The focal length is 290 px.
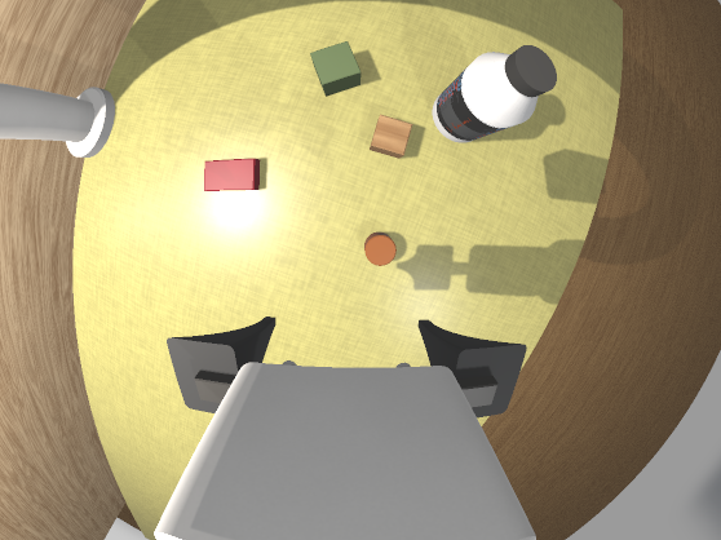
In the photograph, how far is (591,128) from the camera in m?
0.242

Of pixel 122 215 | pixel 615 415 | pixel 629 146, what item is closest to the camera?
pixel 122 215

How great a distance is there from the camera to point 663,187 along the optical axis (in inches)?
34.69

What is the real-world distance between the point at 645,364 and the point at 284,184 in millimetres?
2288

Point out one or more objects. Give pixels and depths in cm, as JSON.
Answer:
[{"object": "cylinder", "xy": [380, 248], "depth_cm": 25.2}, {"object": "bottle", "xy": [494, 93], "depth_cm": 14.2}, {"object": "block", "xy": [390, 136], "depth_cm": 22.0}, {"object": "cube", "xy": [336, 67], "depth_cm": 19.7}]

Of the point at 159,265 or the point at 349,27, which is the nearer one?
the point at 349,27

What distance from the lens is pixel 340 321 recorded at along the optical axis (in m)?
0.294

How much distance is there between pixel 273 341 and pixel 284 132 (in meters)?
0.215

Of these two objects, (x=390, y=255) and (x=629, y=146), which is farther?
(x=629, y=146)

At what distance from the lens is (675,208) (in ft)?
2.991

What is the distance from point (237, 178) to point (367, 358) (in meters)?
0.226

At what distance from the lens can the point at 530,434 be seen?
123.2cm

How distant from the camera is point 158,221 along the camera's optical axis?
25.9 centimetres

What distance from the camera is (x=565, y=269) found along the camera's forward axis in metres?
0.288

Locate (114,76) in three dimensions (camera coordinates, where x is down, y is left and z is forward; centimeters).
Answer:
(-23.2, 30.3, 20.5)

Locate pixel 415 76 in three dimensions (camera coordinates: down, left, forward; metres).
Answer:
(-0.183, -0.053, 0.230)

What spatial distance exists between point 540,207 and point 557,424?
5.405ft

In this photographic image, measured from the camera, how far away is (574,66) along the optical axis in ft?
0.722
